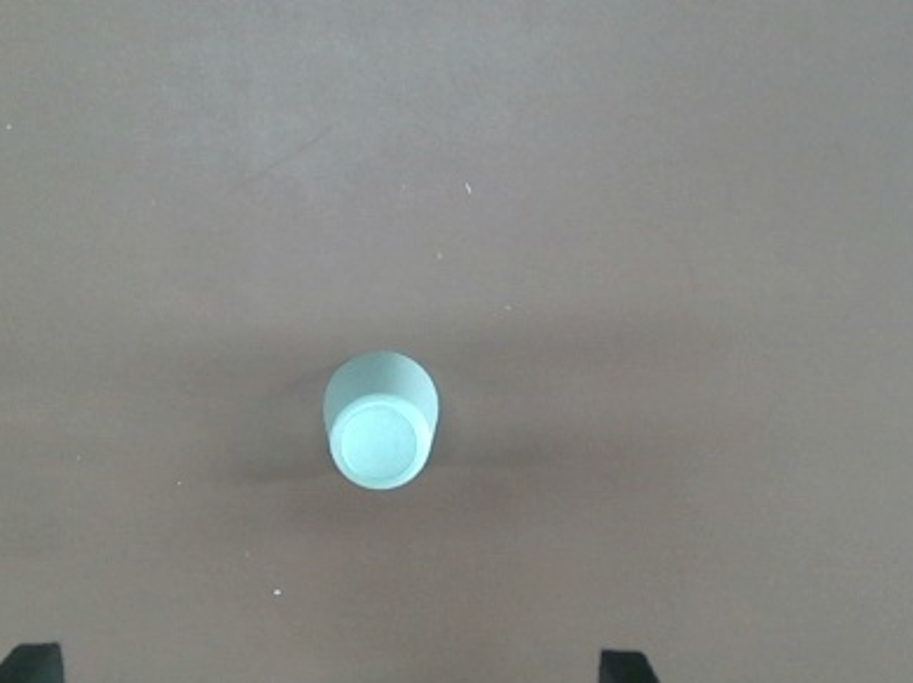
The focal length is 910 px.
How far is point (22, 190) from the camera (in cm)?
56.4
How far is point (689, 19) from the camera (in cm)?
55.3
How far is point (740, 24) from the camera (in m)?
0.554
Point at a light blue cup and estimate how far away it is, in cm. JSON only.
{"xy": [382, 396], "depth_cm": 50.8}
